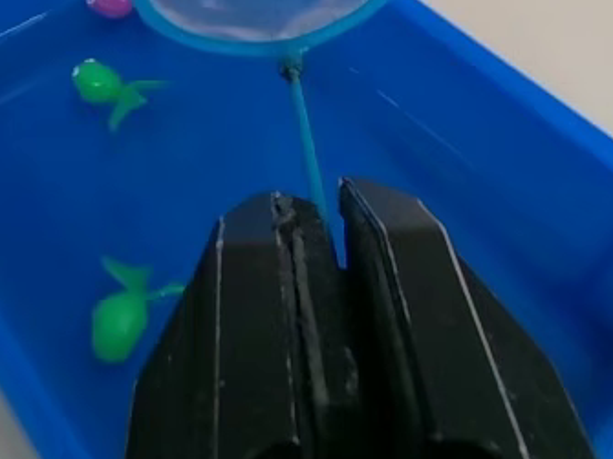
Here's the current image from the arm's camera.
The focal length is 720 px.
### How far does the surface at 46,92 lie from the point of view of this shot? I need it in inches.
Roughly 12.0 in.

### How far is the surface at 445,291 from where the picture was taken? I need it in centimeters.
6.9 cm or so.

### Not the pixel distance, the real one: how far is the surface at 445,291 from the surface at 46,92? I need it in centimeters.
Around 27.7 cm, point to point.

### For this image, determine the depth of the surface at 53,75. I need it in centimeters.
The surface at 53,75 sits about 31.0 cm away.

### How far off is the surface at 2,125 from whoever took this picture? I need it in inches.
11.7 in or so.

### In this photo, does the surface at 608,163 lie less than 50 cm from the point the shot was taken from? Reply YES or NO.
YES

